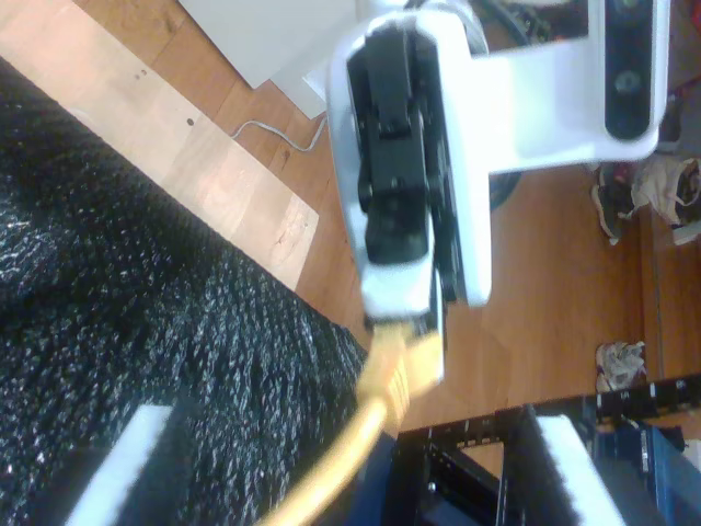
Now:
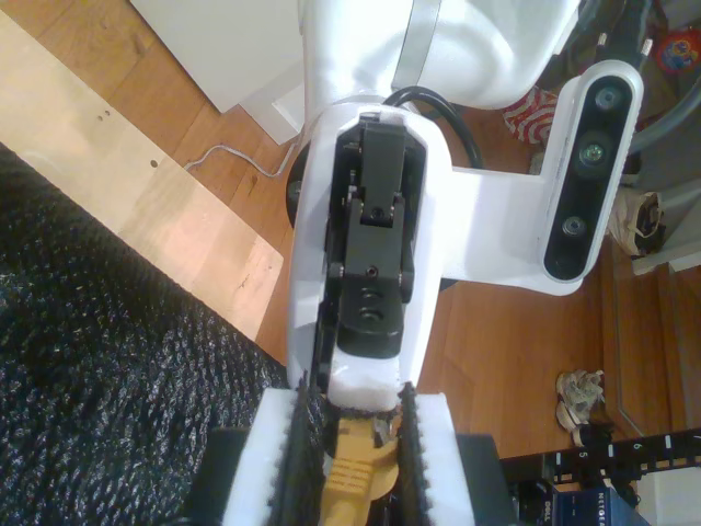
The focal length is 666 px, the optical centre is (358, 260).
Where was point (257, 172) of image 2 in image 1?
[290, 147]
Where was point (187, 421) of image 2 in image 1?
[231, 363]
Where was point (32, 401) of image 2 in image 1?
[82, 339]
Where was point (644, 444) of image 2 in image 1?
[687, 382]
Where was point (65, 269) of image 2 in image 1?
[109, 213]
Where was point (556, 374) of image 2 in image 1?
[596, 346]
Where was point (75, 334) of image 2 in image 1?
[121, 276]
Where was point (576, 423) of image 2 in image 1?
hidden
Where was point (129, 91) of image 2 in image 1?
[163, 68]
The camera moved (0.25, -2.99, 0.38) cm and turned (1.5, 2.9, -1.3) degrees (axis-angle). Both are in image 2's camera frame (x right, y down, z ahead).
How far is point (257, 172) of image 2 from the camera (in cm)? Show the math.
In image 1: (290, 147)
Lens distortion: small
With the camera's turn undone = (290, 147) rotated by (-1.5, -2.9, 1.3) degrees = (258, 162)
Shift in y = 162 - 172 = -10 px
Pixels from centre = 162 - 260 = -98 px
Depth = (focal length * move down - pixels from centre * move ahead) / shift = (666 * (-2.99) - (-98) * 0.38) / (-10) = (-1991.34 - (-37.24)) / (-10) = -1954.1 / (-10) = 195.4 cm
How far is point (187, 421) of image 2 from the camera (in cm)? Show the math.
In image 1: (231, 363)
Lens distortion: small
With the camera's turn undone = (231, 363) rotated by (-1.5, -2.9, 1.3) degrees = (193, 379)
Shift in y = 379 - 421 = -42 px
Pixels from centre = 379 - 260 = 119 px
Depth = (focal length * move down - pixels from centre * move ahead) / shift = (666 * (-2.99) - 119 * 0.38) / (-42) = (-1991.34 - 45.22) / (-42) = -2036.56 / (-42) = 48.5 cm
